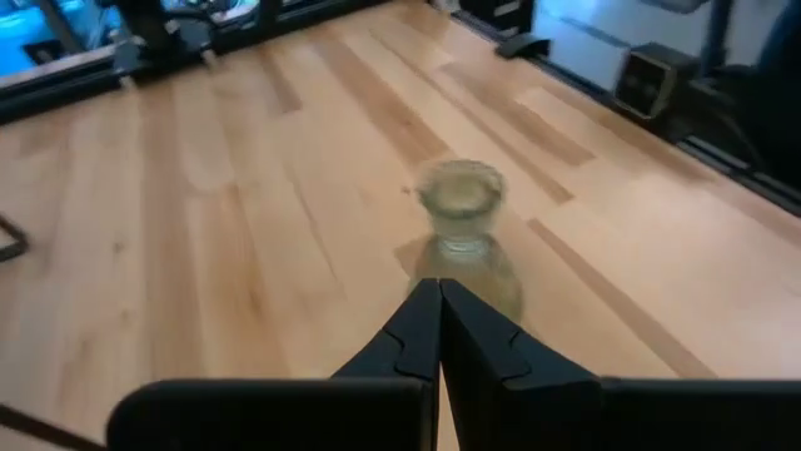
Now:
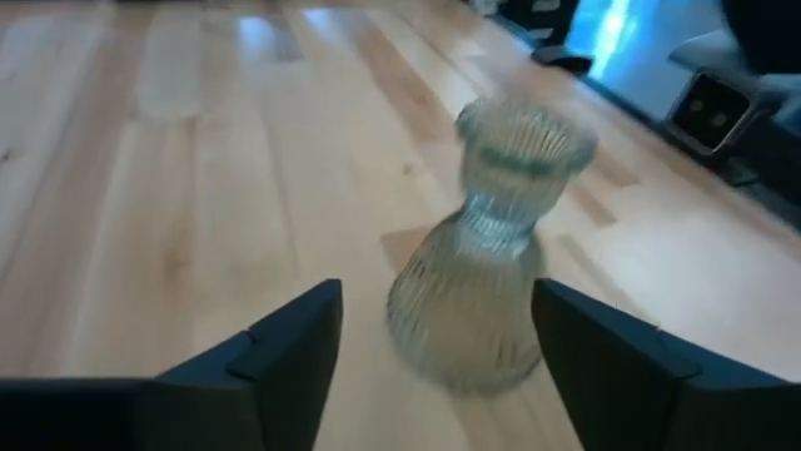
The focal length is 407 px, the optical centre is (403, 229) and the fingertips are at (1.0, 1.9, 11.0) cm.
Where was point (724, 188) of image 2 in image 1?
[665, 146]
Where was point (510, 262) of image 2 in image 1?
[477, 260]
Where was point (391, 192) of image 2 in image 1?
[395, 212]
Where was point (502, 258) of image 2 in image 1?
[471, 259]
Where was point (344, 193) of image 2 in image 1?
[361, 221]
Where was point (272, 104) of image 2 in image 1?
[289, 156]
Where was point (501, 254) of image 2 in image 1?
[469, 257]
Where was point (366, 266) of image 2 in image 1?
[388, 274]
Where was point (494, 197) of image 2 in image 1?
[455, 232]
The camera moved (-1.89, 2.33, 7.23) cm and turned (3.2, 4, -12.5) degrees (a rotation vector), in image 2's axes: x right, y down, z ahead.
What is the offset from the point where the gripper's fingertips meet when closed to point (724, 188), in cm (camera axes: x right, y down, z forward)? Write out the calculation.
Same point in image 1: (665, 146)
Lens distortion: small
Corrected for the turn = (665, 146) rotated by (-3.2, -4, 12.5) degrees = (634, 225)
Parallax in x = 634 − 724 = -90 px
Pixels from centre = 634 − 403 = 231 px
Depth = (focal length × move right − pixels from centre × move ahead) / parallax = (407 × (-1.89) − 231 × 7.23) / (-90) = (-769.23 − 1670.13) / (-90) = -2439.36 / (-90) = 27.1 cm
Right of the camera ≈ 21.7 cm
Down from the camera ≈ -2.8 cm
From the fingertips = (right, down, depth) − fingertips = (21.7, -2.8, 27.1) − (1.0, 1.9, 11.0) = (20.7, -4.7, 16.1) cm
Is that point where the fingertips would close? no
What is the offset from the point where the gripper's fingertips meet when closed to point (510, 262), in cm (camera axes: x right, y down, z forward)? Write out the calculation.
Same point in image 1: (477, 260)
Lens distortion: small
Corrected for the turn = (477, 260) rotated by (-3.2, -4, 12.5) degrees = (438, 295)
Parallax in x = 438 − 510 = -72 px
Pixels from centre = 438 − 403 = 35 px
Depth = (focal length × move right − pixels from centre × move ahead) / parallax = (407 × (-1.89) − 35 × 7.23) / (-72) = (-769.23 − 253.05) / (-72) = -1022.28 / (-72) = 14.2 cm
Right of the camera = (x − centre x) × depth / focal length = (510 − 403) × 14.2 / 407 = 3.7 cm
Down from the camera = (y − centre y) × depth / focal length = (262 − 229) × 14.2 / 407 = 1.2 cm
From the fingertips = (right, down, depth) − fingertips = (3.7, 1.2, 14.2) − (1.0, 1.9, 11.0) = (2.7, -0.7, 3.2) cm
Is that point where the fingertips would close? no
